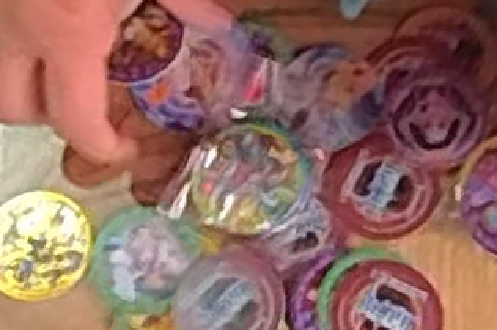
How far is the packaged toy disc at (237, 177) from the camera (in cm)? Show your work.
Edge pixels: (165, 188), (313, 187)
Real size ≈ 6.2 cm
Size in pixels = √((313 − 165)² + (188 − 187)²) = 148 px
Focal length ≈ 1160 px
Depth = focal length × real size ÷ size in pixels = 1160 × 6.2 ÷ 148 = 48.6 cm
